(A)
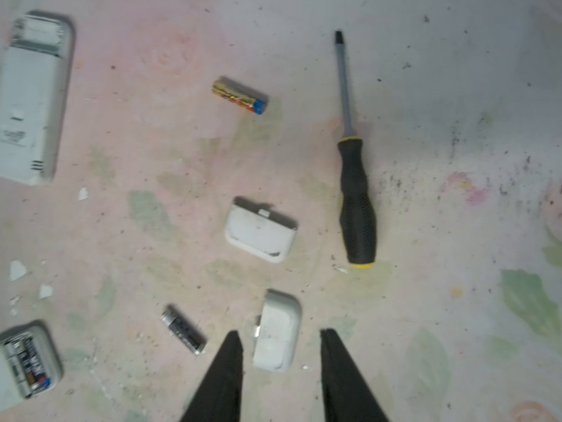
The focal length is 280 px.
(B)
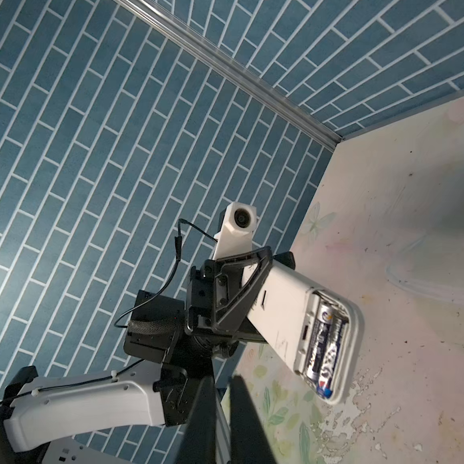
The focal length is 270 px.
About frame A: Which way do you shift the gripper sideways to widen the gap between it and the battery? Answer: right
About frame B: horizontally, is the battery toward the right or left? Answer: right
